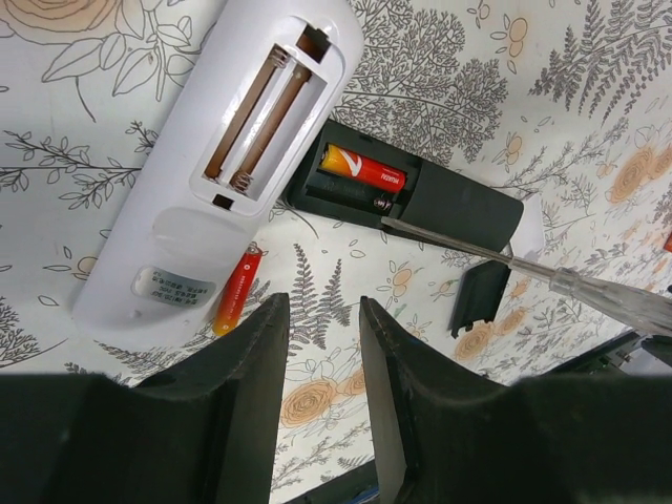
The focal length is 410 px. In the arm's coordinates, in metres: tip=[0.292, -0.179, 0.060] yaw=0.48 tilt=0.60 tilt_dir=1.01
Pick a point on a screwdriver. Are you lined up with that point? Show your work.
Screwdriver: at (643, 310)
Spot straight below the gripper: (274, 249)
Gap right in the image ≈ 0.084 m
Gap up in the image ≈ 0.009 m, after correcting for the viewing angle (in raw pixels, the point is below the landing spot)
Image right, in the arm's axes = (cos(yaw), sin(yaw)) = (cos(0.48), sin(0.48)) = (0.887, 0.462)
Image up, in the arm's axes = (-sin(yaw), cos(yaw)) = (-0.462, 0.887)
Move = gap right · image right + gap up · image up = 0.084 · (0.887, 0.462) + 0.009 · (-0.462, 0.887) = (0.070, 0.047) m
Target = tip + move = (0.292, -0.179) + (0.070, 0.047) = (0.362, -0.132) m
Distance to move = √(0.070² + 0.047²) = 0.084 m
Lined up (within 0.02 m)? 0.084 ≥ 0.02, so no
